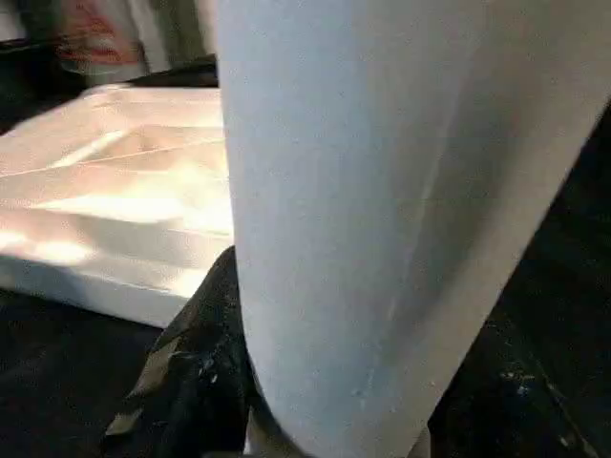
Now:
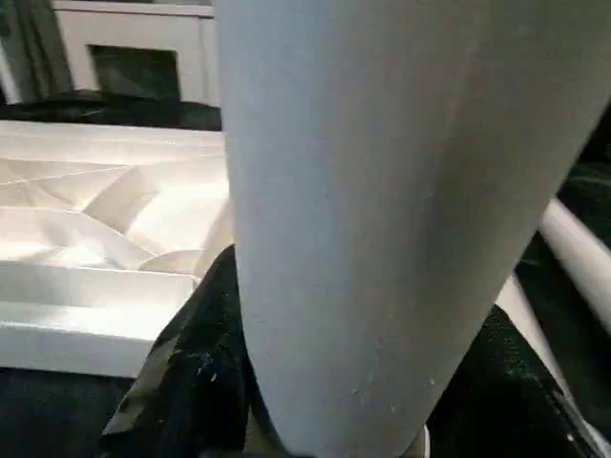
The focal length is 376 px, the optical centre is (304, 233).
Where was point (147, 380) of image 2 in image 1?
on the gripper
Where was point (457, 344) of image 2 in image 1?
on the gripper
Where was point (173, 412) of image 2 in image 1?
on the gripper
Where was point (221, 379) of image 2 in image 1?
on the gripper
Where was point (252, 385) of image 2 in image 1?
on the gripper
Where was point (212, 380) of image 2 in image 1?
on the gripper
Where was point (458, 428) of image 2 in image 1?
on the gripper
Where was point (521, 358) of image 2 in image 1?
on the gripper
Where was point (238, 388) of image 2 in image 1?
on the gripper
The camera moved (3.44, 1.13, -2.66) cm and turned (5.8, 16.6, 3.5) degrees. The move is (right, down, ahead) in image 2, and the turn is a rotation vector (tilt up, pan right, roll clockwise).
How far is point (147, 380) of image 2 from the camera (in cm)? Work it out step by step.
Match in image 1: it moves with the camera, so can't triangulate
Depth ≈ 5.8 cm
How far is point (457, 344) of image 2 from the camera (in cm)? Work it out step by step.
Match in image 1: it moves with the camera, so can't triangulate
Depth ≈ 6.2 cm
